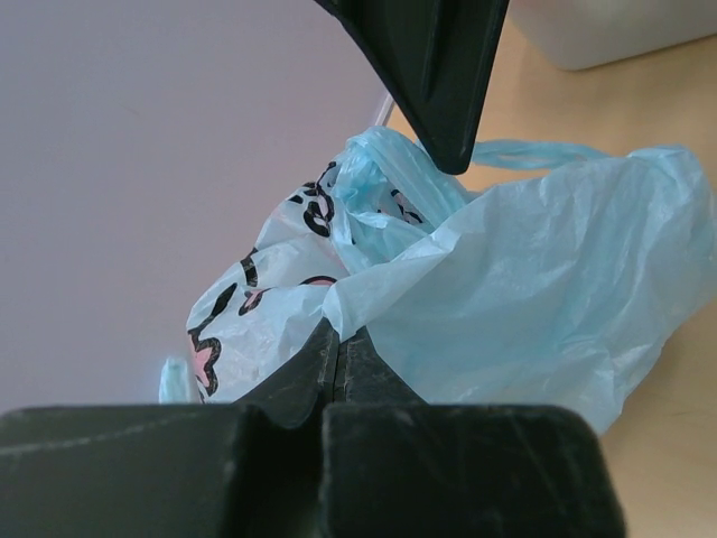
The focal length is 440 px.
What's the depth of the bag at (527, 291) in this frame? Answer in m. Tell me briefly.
Along the camera's viewing axis, the bag at (527, 291) is 0.159 m out.

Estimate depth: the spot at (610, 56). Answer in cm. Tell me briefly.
The spot at (610, 56) is at a depth of 41.7 cm.

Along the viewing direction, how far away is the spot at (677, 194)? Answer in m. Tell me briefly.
In this image, the depth of the spot at (677, 194) is roughly 0.164 m.

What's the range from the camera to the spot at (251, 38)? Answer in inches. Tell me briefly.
In camera coordinates, the spot at (251, 38) has a depth of 23.4 in.

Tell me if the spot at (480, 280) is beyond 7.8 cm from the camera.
yep

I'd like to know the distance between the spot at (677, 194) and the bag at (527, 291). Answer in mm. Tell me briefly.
The distance separating the spot at (677, 194) and the bag at (527, 291) is roughly 69 mm.

